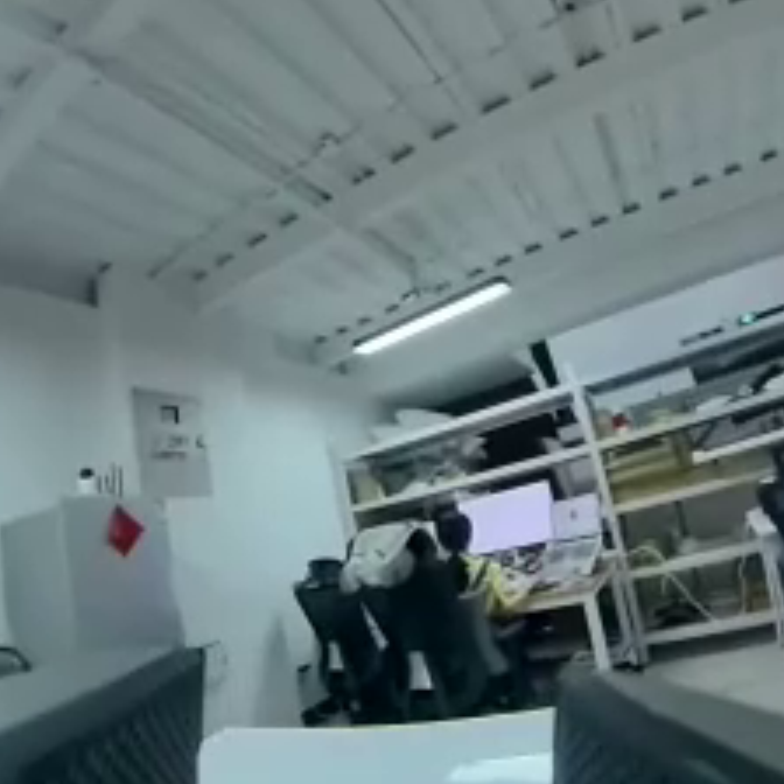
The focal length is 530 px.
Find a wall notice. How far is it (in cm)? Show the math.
Position in the image: (166, 442)
Endpoints: (166, 394), (176, 495)
Size in pixels = √((176 − 166)² + (495 − 394)²) = 101 px
Real size ≈ 60.8 cm
Depth = focal length × real size / size in pixels = 530 × 60.8 / 101 = 319.0 cm
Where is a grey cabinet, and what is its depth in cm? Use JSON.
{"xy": [75, 582], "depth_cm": 175.2}
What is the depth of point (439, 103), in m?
2.59
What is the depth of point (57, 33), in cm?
166.0
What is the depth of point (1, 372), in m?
2.42
